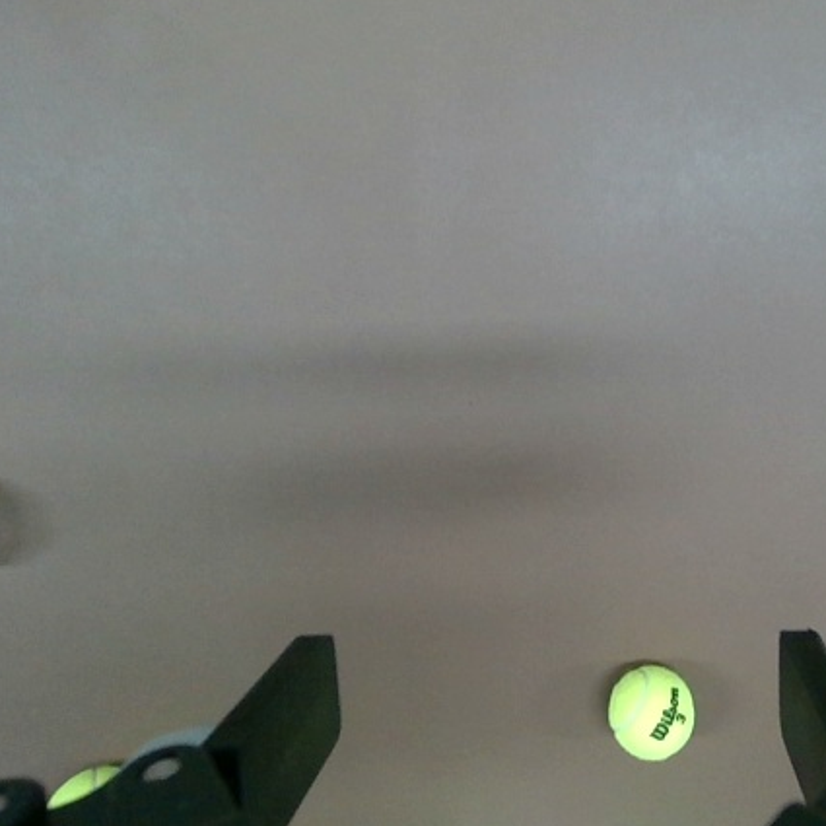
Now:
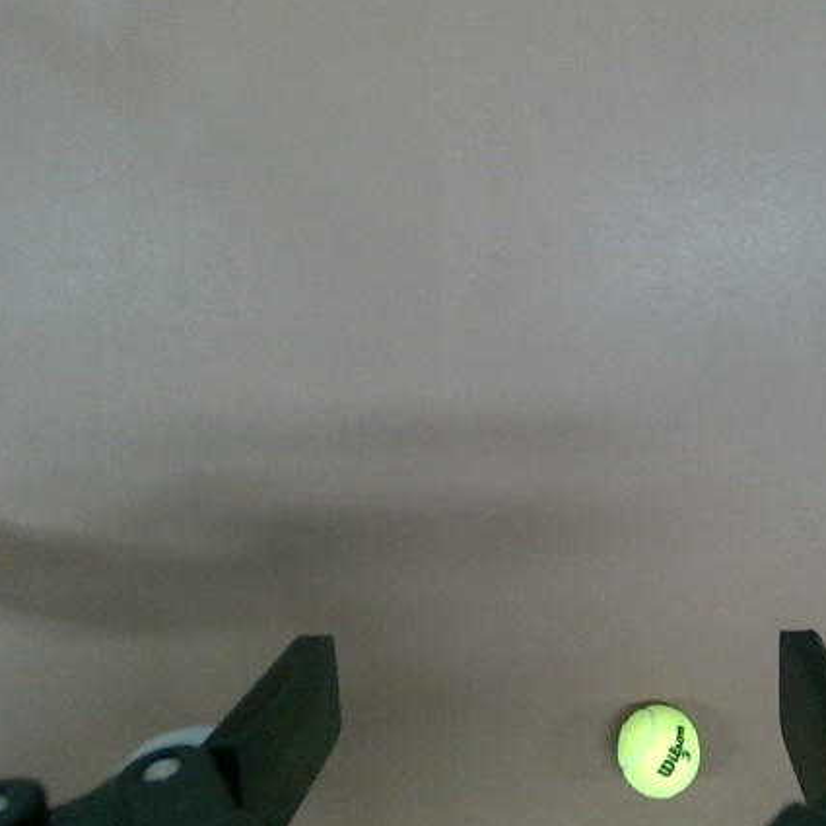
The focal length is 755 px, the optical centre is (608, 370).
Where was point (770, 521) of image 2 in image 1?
[773, 477]
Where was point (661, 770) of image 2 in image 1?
[655, 734]
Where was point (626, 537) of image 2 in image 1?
[620, 493]
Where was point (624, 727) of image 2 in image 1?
[616, 689]
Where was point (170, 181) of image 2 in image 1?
[111, 101]
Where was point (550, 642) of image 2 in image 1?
[539, 601]
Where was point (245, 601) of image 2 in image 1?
[215, 559]
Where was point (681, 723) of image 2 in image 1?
[675, 685]
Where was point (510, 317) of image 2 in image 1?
[493, 256]
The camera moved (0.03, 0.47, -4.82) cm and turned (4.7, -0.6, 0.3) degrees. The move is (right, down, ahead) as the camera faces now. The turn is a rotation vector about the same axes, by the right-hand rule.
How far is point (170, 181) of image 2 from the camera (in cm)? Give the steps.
Match in image 1: (111, 101)
Lens distortion: small
Corrected for the turn = (111, 101) rotated by (-4.7, 0.6, -0.3) degrees = (133, 173)
Disparity in x = 133 - 170 = -37 px
Pixels from centre = 133 - 608 = -475 px
Depth = (focal length * move right - pixels from centre * move ahead) / disparity = (755 * 0.03 - (-475) * (-4.82)) / (-37) = (22.65 - 2289.5) / (-37) = -2266.85 / (-37) = 61.3 cm
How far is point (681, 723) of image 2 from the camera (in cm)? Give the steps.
Match in image 1: (675, 685)
Lens distortion: small
Corrected for the turn = (675, 685) rotated by (-4.7, 0.6, -0.3) degrees = (688, 760)
Disparity in y = 760 - 723 = 37 px
Pixels from centre = 760 - 370 = 390 px
Depth = (focal length * move down - pixels from centre * move ahead) / disparity = (755 * 0.47 - 390 * (-4.82)) / 37 = (354.85 - (-1879.8)) / 37 = 2234.65 / 37 = 60.4 cm
